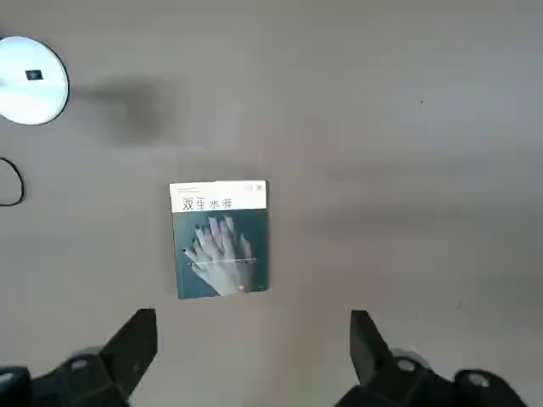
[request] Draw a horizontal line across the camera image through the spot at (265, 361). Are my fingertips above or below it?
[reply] The fingertips appear above the spot at (265, 361) in the camera image.
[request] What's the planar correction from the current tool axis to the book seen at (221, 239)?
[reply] Shift 0.090 m to the left and 0.060 m down.
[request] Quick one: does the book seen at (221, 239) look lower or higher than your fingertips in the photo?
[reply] The book seen at (221, 239) is higher in the photo.
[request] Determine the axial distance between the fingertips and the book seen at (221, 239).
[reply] Around 0.426 m to go.
